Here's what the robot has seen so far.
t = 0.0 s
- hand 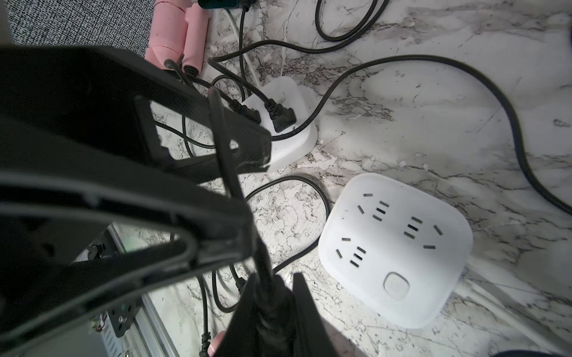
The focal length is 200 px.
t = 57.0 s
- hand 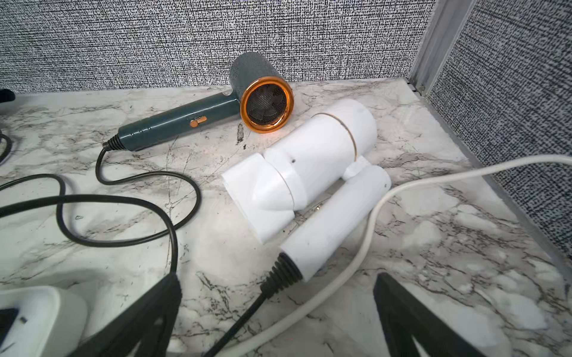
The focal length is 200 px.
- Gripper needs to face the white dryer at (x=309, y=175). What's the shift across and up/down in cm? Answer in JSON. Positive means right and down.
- {"right_cm": 2.4, "down_cm": -1.1}
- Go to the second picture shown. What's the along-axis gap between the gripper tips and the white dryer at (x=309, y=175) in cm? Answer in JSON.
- {"estimate_cm": 8.6}
